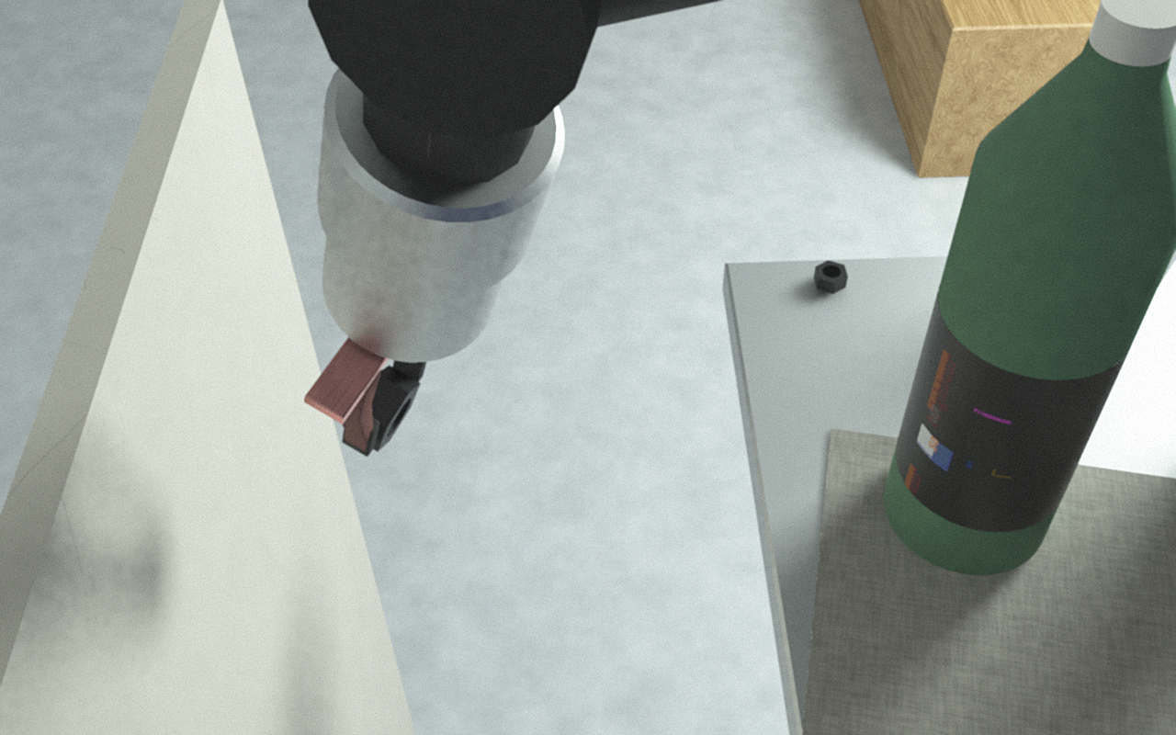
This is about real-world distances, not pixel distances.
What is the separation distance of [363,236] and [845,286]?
0.485m

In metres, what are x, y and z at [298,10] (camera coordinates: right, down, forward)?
(-0.640, -0.788, 2.703)

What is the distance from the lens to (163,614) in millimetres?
548

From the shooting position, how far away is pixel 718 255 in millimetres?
2144

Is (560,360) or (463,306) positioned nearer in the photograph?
(463,306)

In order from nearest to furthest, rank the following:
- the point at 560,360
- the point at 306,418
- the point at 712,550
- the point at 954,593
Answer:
the point at 954,593
the point at 306,418
the point at 712,550
the point at 560,360

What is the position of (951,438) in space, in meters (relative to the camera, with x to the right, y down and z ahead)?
(0.174, 0.034, 0.586)

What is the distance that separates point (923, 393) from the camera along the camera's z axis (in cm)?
59.5

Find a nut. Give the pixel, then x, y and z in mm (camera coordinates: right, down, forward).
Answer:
(833,272), at (161, -62, 803)

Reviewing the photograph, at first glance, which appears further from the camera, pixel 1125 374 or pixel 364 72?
pixel 1125 374

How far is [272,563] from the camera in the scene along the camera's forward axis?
744mm

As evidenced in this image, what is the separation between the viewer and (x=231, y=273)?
676 mm

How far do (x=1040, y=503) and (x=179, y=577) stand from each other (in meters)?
0.417

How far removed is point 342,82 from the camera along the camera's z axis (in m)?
0.364

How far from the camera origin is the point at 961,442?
582 mm

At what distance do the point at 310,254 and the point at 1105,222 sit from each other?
6.007ft

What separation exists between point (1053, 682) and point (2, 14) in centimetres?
276.5

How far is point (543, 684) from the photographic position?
159.5 centimetres
